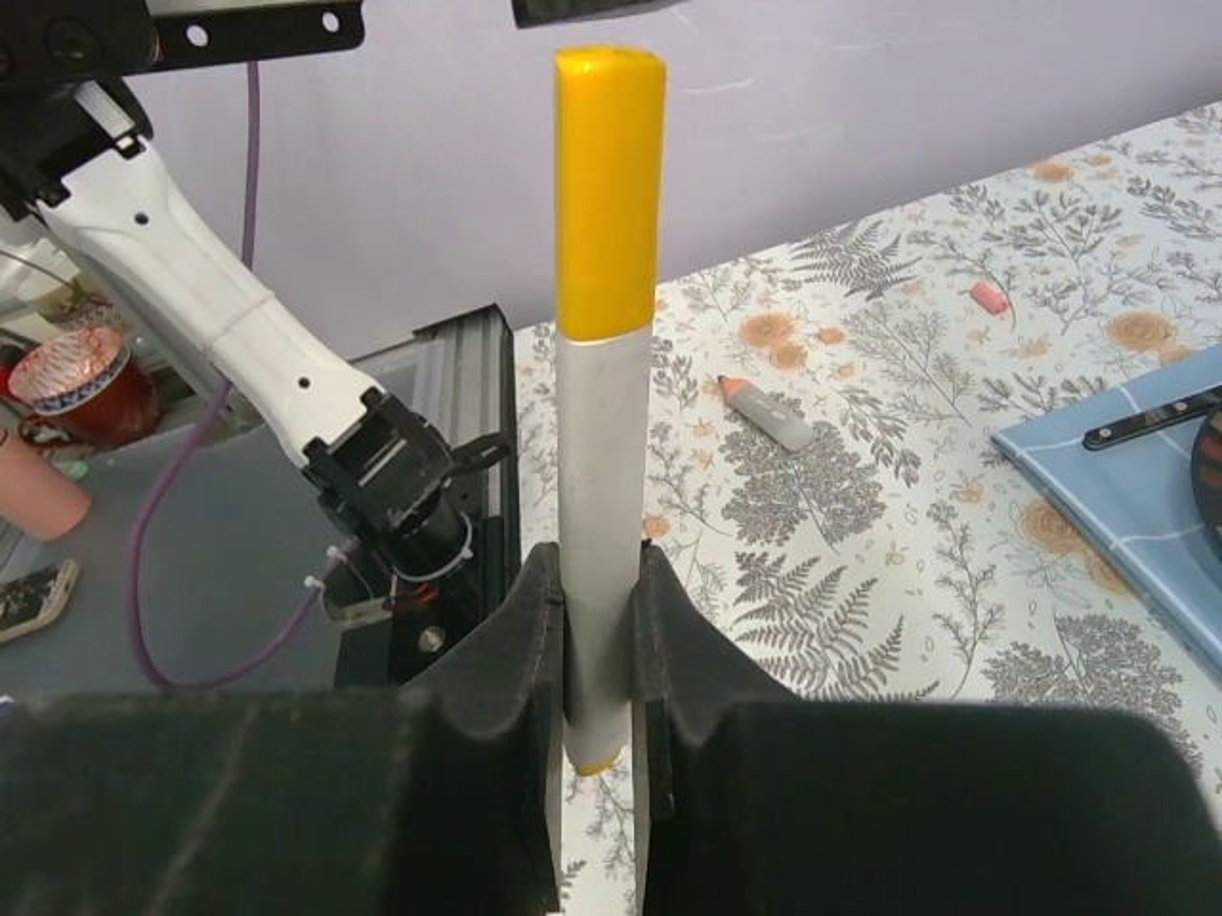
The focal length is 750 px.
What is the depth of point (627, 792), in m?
0.41
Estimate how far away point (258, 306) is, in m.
0.43
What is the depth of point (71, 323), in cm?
86.7
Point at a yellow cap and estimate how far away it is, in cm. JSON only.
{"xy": [608, 86], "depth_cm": 7.6}
